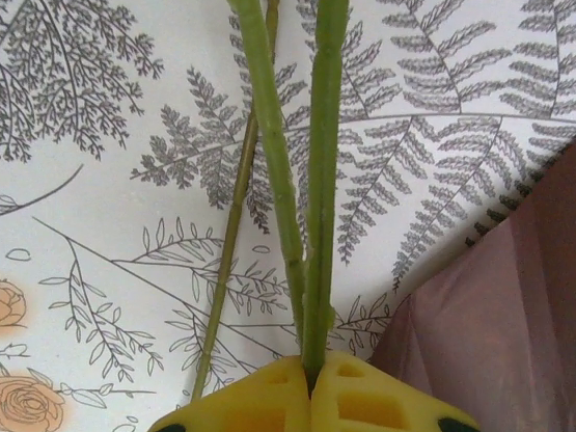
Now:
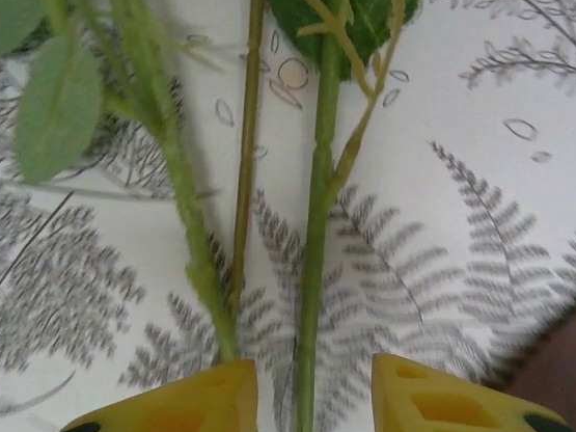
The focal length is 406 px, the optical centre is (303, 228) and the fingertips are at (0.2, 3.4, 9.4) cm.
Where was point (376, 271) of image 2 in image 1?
[417, 49]
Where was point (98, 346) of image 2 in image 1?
[108, 133]
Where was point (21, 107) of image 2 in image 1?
out of view
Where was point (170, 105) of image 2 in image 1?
out of view
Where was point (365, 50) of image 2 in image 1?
out of view
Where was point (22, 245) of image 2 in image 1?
[19, 3]
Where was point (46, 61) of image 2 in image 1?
out of view
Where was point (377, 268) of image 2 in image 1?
[418, 45]
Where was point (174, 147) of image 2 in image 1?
out of view
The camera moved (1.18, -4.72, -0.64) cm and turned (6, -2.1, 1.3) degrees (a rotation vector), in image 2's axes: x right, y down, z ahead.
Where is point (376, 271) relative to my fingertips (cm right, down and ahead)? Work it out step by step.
Same point in image 1: (417, 49)
Lens distortion: small
With the camera's turn undone = (417, 49) rotated by (-6, 2.1, -1.3) degrees = (425, 94)
Shift in y = 94 - 271 = -177 px
Pixels from centre = 94 - 228 = -134 px
Depth = (focal length * move down - pixels from centre * move ahead) / shift = (406 * (-4.72) - (-134) * (-0.64)) / (-177) = (-1916.32 - 85.76) / (-177) = -2002.08 / (-177) = 11.3 cm
Right of the camera = (x - centre x) * depth / focal length = (376 - 303) * 11.3 / 406 = 2.0 cm
Down from the camera = (y - centre y) * depth / focal length = (271 - 228) * 11.3 / 406 = 1.2 cm
From the fingertips = (right, down, depth) - fingertips = (2.0, 1.2, 11.3) - (0.2, 3.4, 9.4) = (1.8, -2.2, 1.9) cm
Would closing now pinch that exact spot? no
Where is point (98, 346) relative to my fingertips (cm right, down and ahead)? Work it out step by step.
Same point in image 1: (108, 133)
Lens distortion: small
With the camera's turn undone = (108, 133) rotated by (-6, 2.1, -1.3) degrees = (128, 182)
Shift in y = 182 - 346 = -164 px
Pixels from centre = 182 - 228 = -46 px
Depth = (focal length * move down - pixels from centre * move ahead) / shift = (406 * (-4.72) - (-46) * (-0.64)) / (-164) = (-1916.32 - 29.44) / (-164) = -1945.76 / (-164) = 11.9 cm
Right of the camera = (x - centre x) * depth / focal length = (98 - 303) * 11.9 / 406 = -6.0 cm
Down from the camera = (y - centre y) * depth / focal length = (346 - 228) * 11.9 / 406 = 3.5 cm
From the fingertips = (right, down, depth) - fingertips = (-6.0, 3.5, 11.9) - (0.2, 3.4, 9.4) = (-6.2, 0.1, 2.5) cm
Would closing now pinch that exact spot? no
